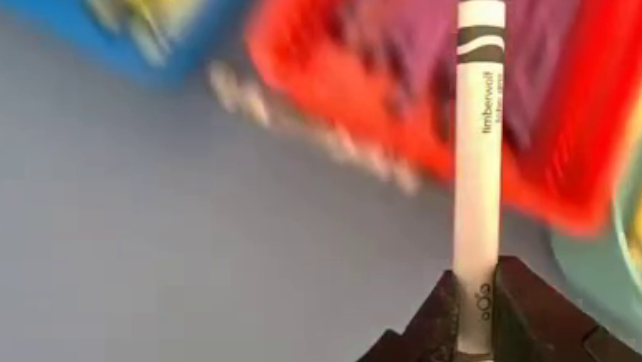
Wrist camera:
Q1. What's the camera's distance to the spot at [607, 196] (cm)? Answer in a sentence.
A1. The distance between the lens and the spot at [607, 196] is 15.0 centimeters.

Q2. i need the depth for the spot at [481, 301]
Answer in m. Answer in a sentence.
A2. Along the camera's viewing axis, the spot at [481, 301] is 0.086 meters out.

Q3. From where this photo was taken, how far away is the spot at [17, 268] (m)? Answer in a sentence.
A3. The depth of the spot at [17, 268] is 0.182 meters.

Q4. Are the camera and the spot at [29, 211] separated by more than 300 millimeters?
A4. No.

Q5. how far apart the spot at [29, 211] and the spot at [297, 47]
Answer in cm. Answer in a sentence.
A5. The spot at [29, 211] and the spot at [297, 47] are 10.0 centimeters apart.

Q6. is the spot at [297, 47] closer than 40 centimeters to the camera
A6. Yes.

